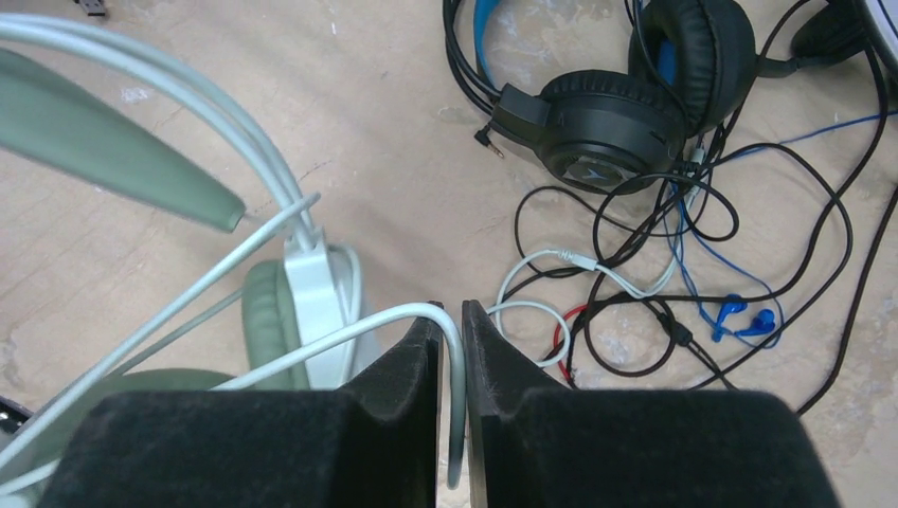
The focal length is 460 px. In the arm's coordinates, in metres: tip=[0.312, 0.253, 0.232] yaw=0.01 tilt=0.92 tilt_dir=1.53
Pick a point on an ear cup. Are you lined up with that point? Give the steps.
Ear cup: pixel (269, 314)
Spot straight below the gripper: (436, 287)
Offset right in the image ≈ -0.076 m
Offset up in the image ≈ -0.006 m
Image right, in the arm's axes = (cos(yaw), sin(yaw)) = (cos(0.01), sin(0.01)) = (1.000, 0.010)
Image up, in the arm's axes = (-sin(yaw), cos(yaw)) = (-0.010, 1.000)
Move = offset right * image right + offset up * image up = -0.076 * (1.000, 0.010) + (-0.006) * (-0.010, 1.000) = (-0.076, -0.007) m
Target = tip + move = (0.312, 0.253) + (-0.076, -0.007) = (0.236, 0.246) m
Length of the move = sqrt((-0.076)^2 + (-0.007)^2) = 0.076 m
Lined up (within 0.02 m)? 0.076 >= 0.02, so no
